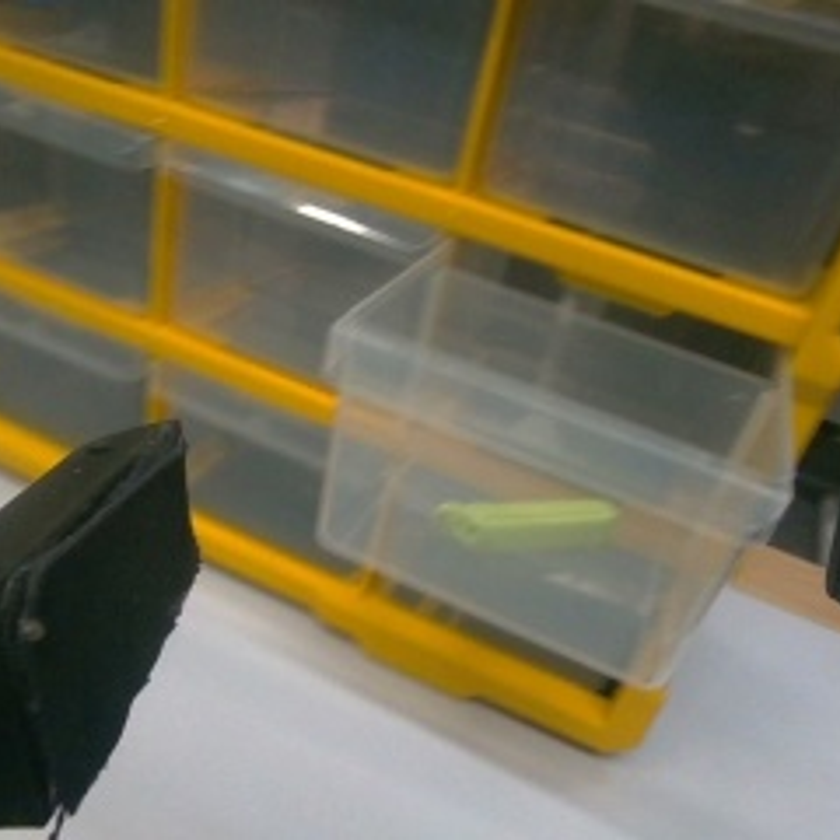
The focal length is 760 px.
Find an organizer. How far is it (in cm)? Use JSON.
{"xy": [540, 204], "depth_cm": 25.7}
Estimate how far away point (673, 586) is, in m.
0.201
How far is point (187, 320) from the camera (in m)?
0.330
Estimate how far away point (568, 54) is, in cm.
23.5
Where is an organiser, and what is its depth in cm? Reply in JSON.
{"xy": [561, 474], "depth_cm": 19.4}
